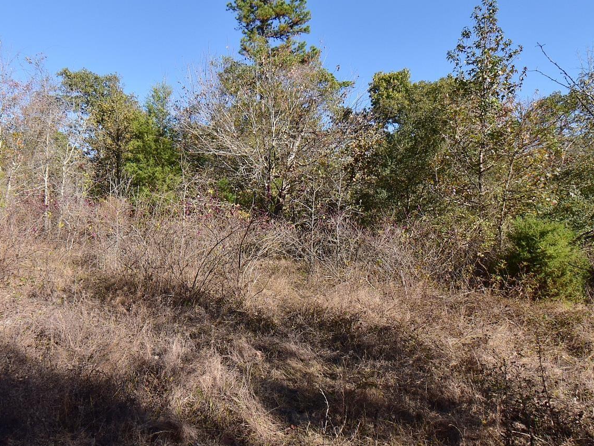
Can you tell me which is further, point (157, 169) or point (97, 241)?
point (157, 169)

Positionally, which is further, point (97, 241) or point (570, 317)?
point (97, 241)

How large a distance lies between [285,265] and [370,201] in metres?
4.15

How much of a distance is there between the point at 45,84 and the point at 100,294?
930cm

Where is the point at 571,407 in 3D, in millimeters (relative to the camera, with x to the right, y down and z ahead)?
(2042, 1424, 3743)

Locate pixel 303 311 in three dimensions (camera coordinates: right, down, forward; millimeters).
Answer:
(43, 1194, 5953)

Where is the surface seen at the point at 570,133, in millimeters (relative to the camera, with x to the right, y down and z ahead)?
(5488, -1822, 10328)

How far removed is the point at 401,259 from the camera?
7.06 meters

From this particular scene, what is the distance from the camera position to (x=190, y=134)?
1174 centimetres

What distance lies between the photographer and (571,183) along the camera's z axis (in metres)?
10.0

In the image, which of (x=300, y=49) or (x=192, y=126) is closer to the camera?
(x=192, y=126)

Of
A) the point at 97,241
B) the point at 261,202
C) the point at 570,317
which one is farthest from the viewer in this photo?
the point at 261,202

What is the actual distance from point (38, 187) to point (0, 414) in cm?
842

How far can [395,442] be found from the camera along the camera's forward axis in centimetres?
340

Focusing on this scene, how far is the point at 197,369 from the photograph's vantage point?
4.01 meters

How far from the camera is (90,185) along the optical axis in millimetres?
11470

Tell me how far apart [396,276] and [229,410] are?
4019 millimetres

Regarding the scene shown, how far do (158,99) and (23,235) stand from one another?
1171 centimetres

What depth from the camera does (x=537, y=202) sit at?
860 cm

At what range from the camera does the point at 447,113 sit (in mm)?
9538

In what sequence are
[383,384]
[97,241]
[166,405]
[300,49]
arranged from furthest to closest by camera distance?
1. [300,49]
2. [97,241]
3. [383,384]
4. [166,405]

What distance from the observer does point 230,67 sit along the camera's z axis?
12426 mm

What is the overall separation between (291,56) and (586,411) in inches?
436
